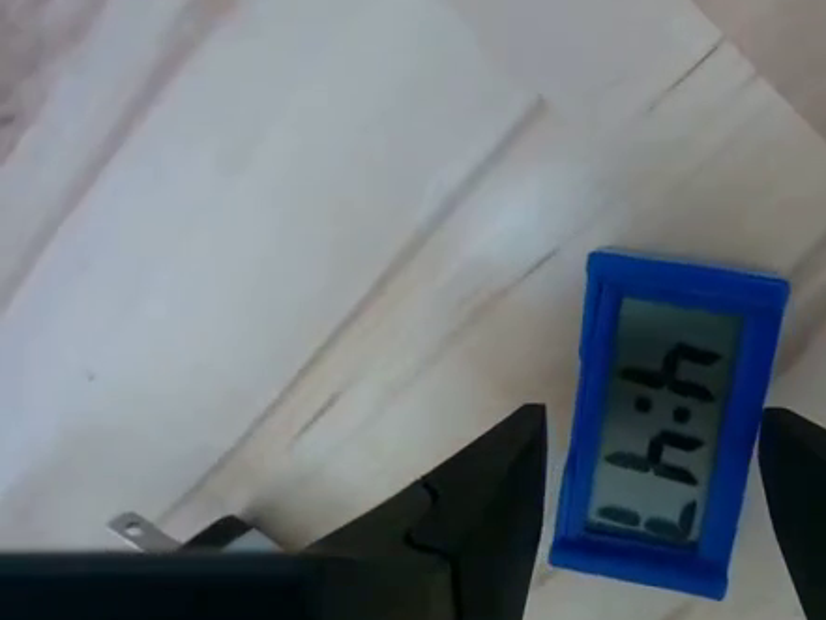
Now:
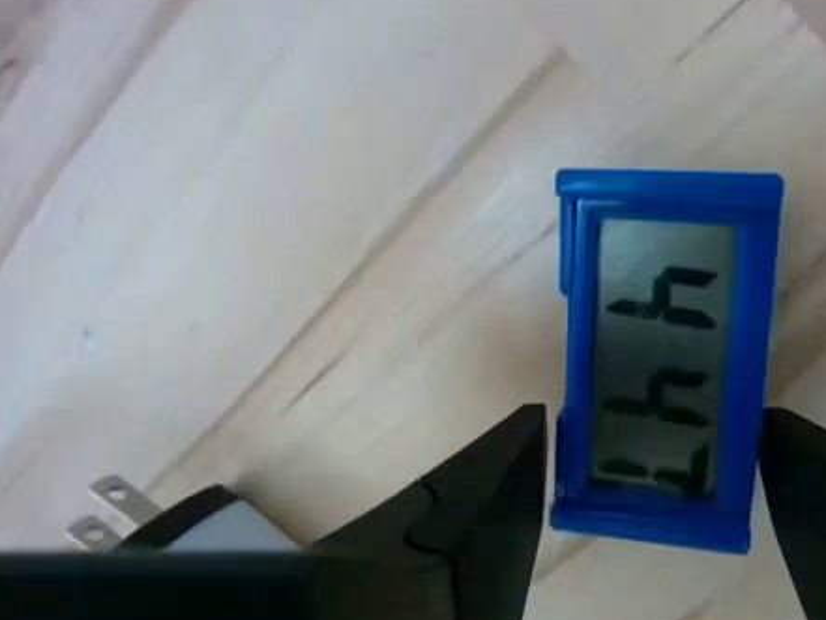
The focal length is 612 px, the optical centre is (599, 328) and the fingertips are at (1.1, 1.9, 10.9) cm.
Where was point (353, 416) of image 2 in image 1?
[358, 444]
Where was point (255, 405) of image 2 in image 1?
[264, 437]
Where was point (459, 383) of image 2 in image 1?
[457, 409]
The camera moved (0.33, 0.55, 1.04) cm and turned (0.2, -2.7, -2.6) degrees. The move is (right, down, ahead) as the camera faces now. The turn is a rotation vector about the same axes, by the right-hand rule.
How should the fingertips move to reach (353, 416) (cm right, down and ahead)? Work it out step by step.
Same point in image 1: (358, 444)
Lens distortion: small
With the camera's turn undone = (358, 444) rotated by (-0.2, 2.7, 2.6) degrees = (386, 434)
Disparity in x = 386 - 353 = 33 px
Pixels from centre = 386 - 599 = -213 px
Depth = (focal length · move right - pixels from centre · move ahead) / disparity = (612 · 0.33 - (-213) · 1.04) / 33 = (201.96 - (-221.52)) / 33 = 423.48 / 33 = 12.8 cm
Right of the camera = (x - centre x) · depth / focal length = (353 - 599) · 12.8 / 612 = -5.1 cm
Down from the camera = (y - centre y) · depth / focal length = (416 - 328) · 12.8 / 612 = 1.8 cm
Offset = (right, down, depth) - fingertips = (-5.1, 1.8, 12.8) - (1.1, 1.9, 10.9) = (-6.2, -0.1, 1.9) cm
Between the fingers? no
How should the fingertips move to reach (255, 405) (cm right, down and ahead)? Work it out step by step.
Same point in image 1: (264, 437)
Lens distortion: small
With the camera's turn undone = (264, 437) rotated by (-0.2, 2.7, 2.6) degrees = (296, 422)
Disparity in x = 296 - 255 = 41 px
Pixels from centre = 296 - 599 = -303 px
Depth = (focal length · move right - pixels from centre · move ahead) / disparity = (612 · 0.33 - (-303) · 1.04) / 41 = (201.96 - (-315.12)) / 41 = 517.08 / 41 = 12.6 cm
Right of the camera = (x - centre x) · depth / focal length = (255 - 599) · 12.6 / 612 = -7.1 cm
Down from the camera = (y - centre y) · depth / focal length = (405 - 328) · 12.6 / 612 = 1.6 cm
Offset = (right, down, depth) - fingertips = (-7.1, 1.6, 12.6) - (1.1, 1.9, 10.9) = (-8.2, -0.3, 1.7) cm
Between the fingers? no
